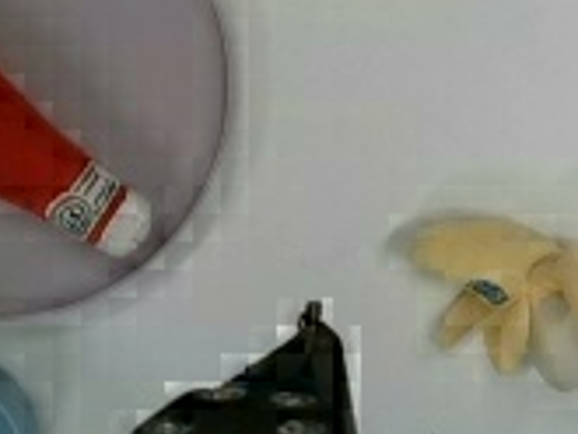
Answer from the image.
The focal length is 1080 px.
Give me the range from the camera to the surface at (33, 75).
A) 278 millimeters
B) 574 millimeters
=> B)
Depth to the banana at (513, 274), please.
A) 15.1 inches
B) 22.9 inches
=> B)
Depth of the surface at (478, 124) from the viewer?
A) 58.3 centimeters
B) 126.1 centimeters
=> A)
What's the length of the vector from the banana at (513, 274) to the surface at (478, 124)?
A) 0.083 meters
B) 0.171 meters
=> A)
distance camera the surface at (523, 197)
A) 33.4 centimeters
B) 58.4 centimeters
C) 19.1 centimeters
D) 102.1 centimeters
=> B)
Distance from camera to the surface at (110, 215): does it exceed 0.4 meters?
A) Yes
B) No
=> A)
